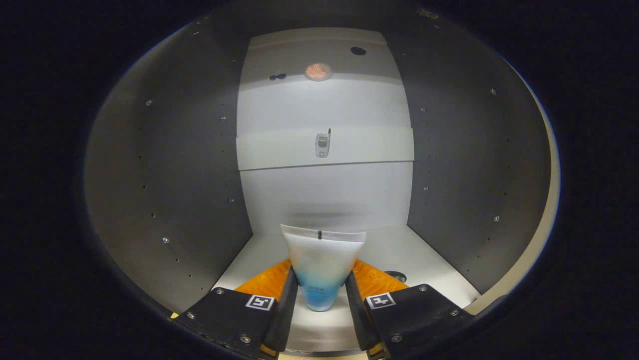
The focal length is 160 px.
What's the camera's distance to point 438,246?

About 0.206 meters from the camera.

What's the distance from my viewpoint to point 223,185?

It's roughly 0.242 meters from the lens.

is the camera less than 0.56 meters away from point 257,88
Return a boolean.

true

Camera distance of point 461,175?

About 0.165 meters.

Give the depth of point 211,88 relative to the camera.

Maybe 0.171 meters.

